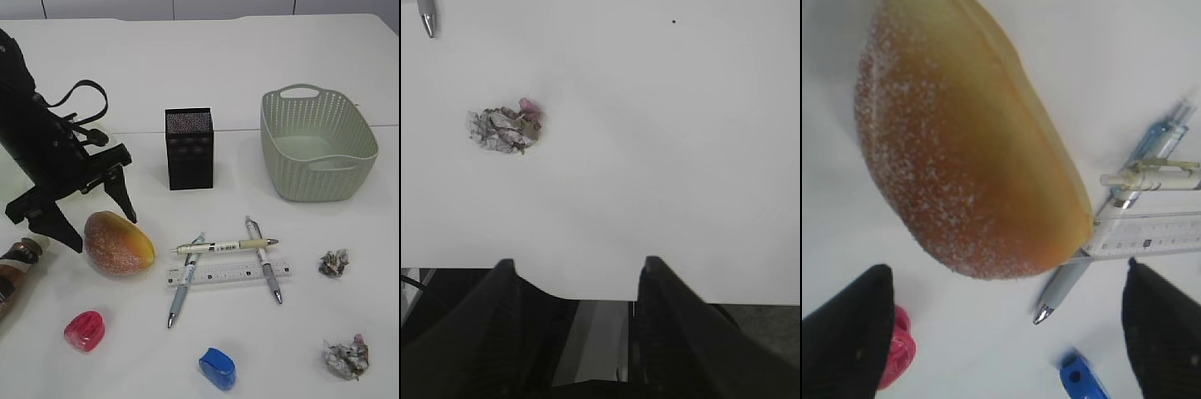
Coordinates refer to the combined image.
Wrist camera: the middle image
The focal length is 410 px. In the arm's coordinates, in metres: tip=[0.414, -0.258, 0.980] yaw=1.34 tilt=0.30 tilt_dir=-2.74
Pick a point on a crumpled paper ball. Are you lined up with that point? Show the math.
Crumpled paper ball: at (506, 128)
Where the gripper would land: (617, 170)
Error right in the picture ≈ -0.082 m
Error up in the picture ≈ 0.032 m
Picture right, in the arm's axes = (cos(yaw), sin(yaw)) = (cos(1.34), sin(1.34)) = (0.229, 0.973)
Picture up, in the arm's axes = (-sin(yaw), cos(yaw)) = (-0.973, 0.229)
Move = error right × picture right + error up × picture up = -0.082 × (0.229, 0.973) + 0.032 × (-0.973, 0.229) = (-0.050, -0.072) m
New position = tip + move = (0.414, -0.258) + (-0.050, -0.072) = (0.364, -0.330) m
Length of the move = √((-0.050)² + (-0.072)²) = 0.088 m
Lined up (within 0.02 m)? 0.088 ≥ 0.02, so no
